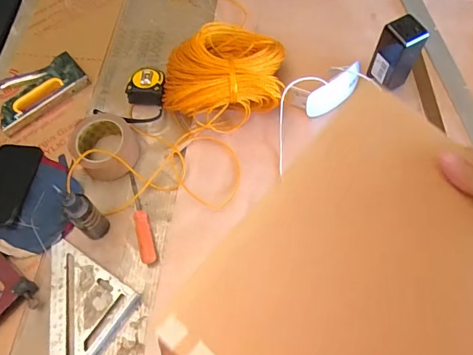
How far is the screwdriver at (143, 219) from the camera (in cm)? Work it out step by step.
Opposite edges: (132, 173), (150, 265)
Actual size across the line of sight ≈ 15.0 cm
Apparent size = √((150 − 132)² + (265 − 173)²) = 94 px
Focal length ≈ 410 px
Distance from the camera = focal length × actual size ÷ apparent size = 410 × 15.0 ÷ 94 = 65.4 cm
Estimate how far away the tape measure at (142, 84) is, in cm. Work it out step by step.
Opposite edges: (125, 89), (164, 89)
Actual size across the line of sight ≈ 7.1 cm
Apparent size = 164 − 125 = 39 px
Distance from the camera = focal length × actual size ÷ apparent size = 410 × 7.1 ÷ 39 = 74.6 cm
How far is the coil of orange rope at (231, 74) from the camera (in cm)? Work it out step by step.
Opposite edges: (164, 85), (283, 85)
Actual size across the line of sight ≈ 20.4 cm
Apparent size = 283 − 164 = 119 px
Distance from the camera = focal length × actual size ÷ apparent size = 410 × 20.4 ÷ 119 = 70.3 cm
